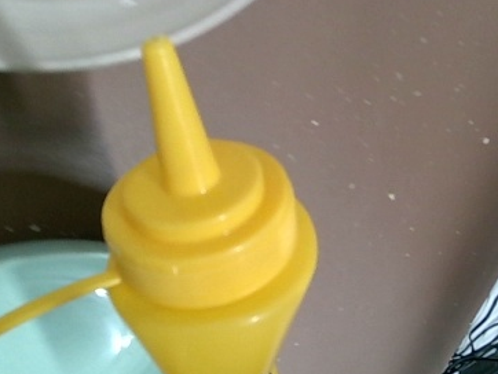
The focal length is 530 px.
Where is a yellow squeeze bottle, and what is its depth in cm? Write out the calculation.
Location: (209, 234)
Opposite edges: (116, 308), (292, 189)
Size in pixels = sqrt((292 - 116)**2 + (308 - 189)**2) = 212 px
Real size ~ 4.3 cm
Distance from the camera = focal length * real size / size in pixels = 530 * 4.3 / 212 = 10.8 cm
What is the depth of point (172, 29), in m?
0.178
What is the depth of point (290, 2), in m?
0.224
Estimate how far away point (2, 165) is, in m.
0.201
